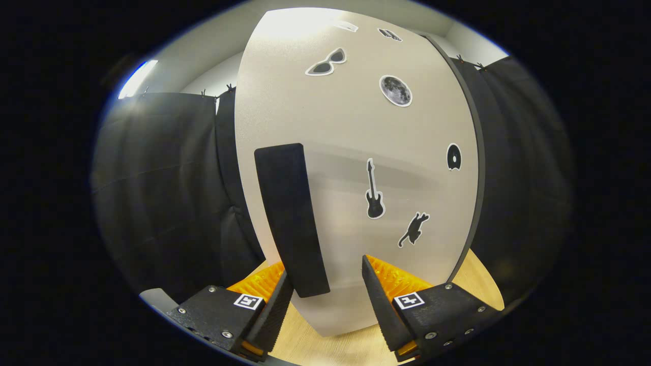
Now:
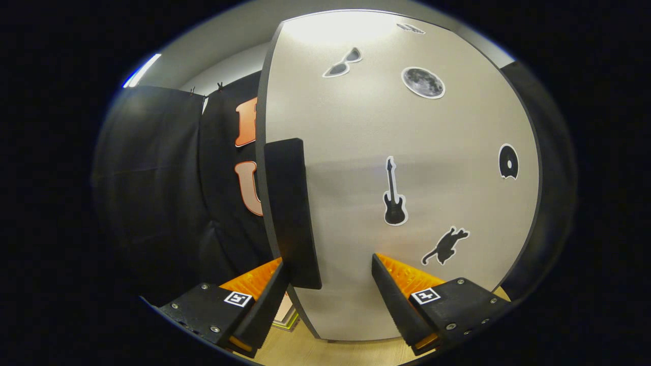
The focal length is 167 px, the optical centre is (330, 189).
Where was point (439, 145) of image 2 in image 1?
[417, 143]
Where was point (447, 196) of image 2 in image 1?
[424, 184]
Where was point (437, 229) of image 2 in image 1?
[416, 211]
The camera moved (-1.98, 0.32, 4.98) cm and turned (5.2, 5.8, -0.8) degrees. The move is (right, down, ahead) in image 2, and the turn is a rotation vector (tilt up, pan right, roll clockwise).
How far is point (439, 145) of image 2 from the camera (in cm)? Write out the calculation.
Same point in image 1: (417, 143)
Lens distortion: too large to triangulate
Depth ~ 12.2 cm
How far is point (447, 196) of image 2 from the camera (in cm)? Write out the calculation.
Same point in image 1: (424, 184)
Lens distortion: too large to triangulate
Depth ~ 12.6 cm
